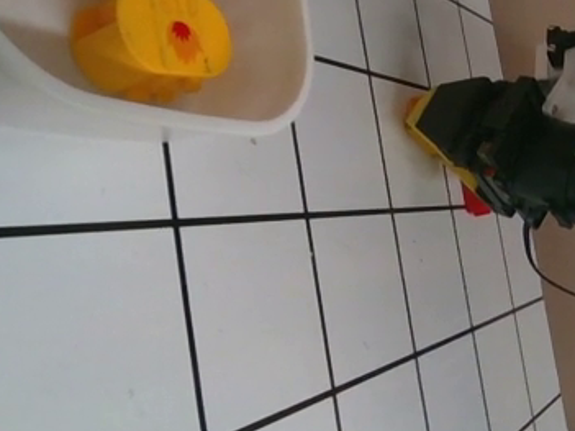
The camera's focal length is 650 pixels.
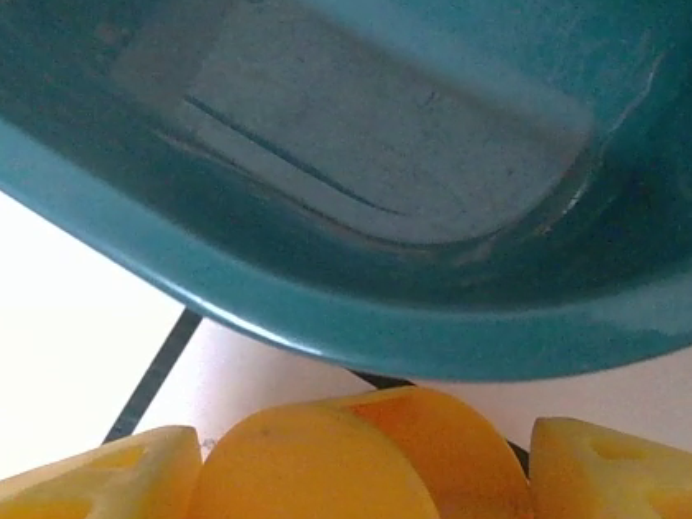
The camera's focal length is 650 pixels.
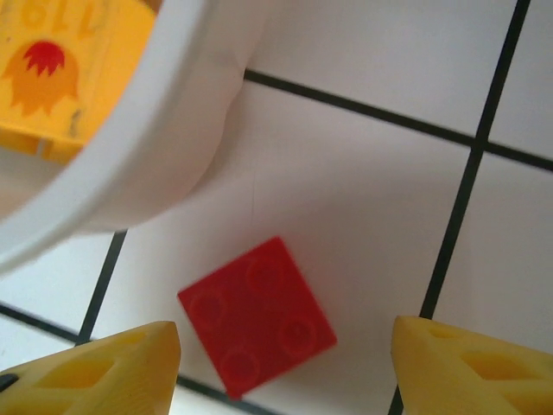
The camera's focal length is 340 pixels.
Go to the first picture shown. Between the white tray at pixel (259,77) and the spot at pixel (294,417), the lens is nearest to the white tray at pixel (259,77).
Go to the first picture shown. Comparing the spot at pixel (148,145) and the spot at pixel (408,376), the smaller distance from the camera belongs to the spot at pixel (148,145).
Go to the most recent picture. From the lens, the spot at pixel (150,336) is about eight centimetres away.
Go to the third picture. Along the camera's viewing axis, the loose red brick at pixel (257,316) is eight centimetres out.
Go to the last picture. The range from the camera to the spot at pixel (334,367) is ten centimetres.
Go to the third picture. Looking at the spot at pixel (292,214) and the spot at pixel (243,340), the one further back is the spot at pixel (292,214).
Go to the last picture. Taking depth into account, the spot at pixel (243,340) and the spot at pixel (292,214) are four centimetres apart.
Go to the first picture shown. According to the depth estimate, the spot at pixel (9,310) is twenty-three centimetres from the camera.
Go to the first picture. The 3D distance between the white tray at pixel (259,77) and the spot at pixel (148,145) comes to six centimetres.
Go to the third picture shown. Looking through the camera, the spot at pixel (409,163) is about eleven centimetres away.
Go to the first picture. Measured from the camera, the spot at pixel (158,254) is twenty-eight centimetres away.
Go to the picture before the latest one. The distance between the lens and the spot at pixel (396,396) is ten centimetres.
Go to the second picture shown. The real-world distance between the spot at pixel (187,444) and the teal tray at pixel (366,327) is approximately five centimetres.
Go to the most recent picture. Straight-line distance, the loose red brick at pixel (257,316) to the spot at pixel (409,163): seven centimetres.
